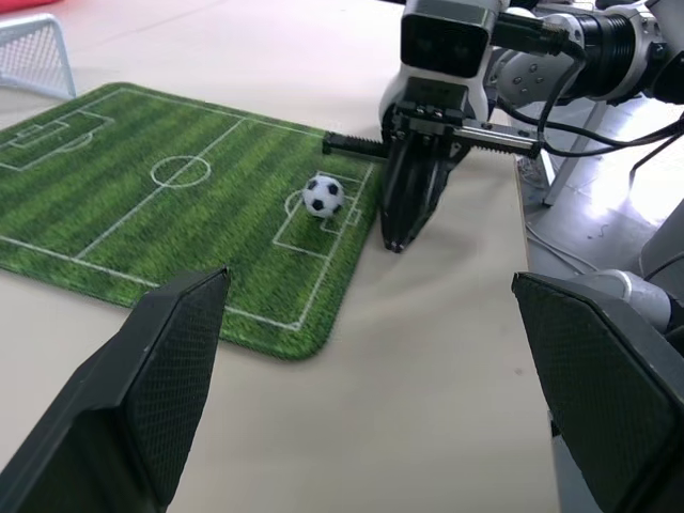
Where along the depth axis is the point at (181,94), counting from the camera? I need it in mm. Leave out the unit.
331
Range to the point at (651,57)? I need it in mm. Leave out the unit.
287
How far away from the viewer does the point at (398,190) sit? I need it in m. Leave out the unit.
0.208
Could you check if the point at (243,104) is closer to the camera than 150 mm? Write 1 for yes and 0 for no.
0
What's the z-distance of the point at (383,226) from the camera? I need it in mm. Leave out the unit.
208
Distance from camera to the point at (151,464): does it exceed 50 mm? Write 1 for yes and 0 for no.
1
